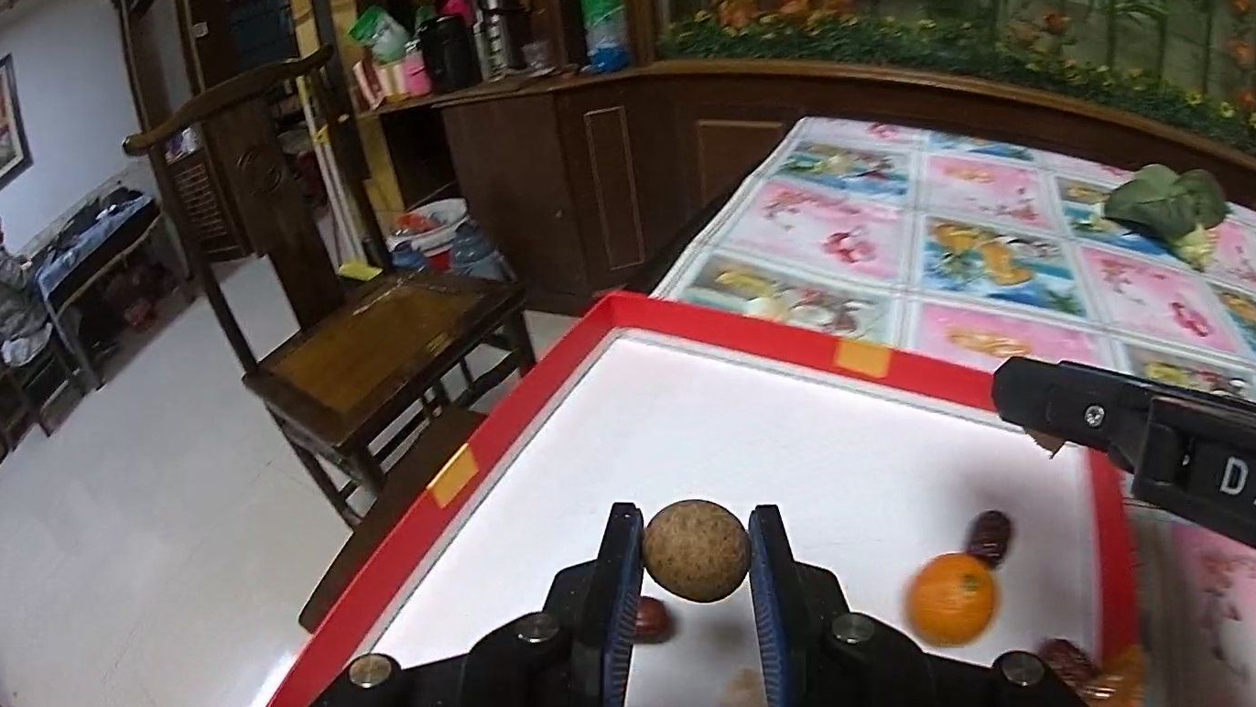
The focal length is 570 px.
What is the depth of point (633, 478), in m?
0.232
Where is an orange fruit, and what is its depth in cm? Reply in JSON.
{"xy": [953, 595], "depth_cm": 15.7}
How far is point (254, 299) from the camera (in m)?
2.219
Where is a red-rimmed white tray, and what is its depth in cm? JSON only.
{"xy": [876, 451], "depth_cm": 24.0}
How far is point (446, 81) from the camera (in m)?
1.371
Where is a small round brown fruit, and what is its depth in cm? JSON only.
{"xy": [698, 549], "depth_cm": 10.6}
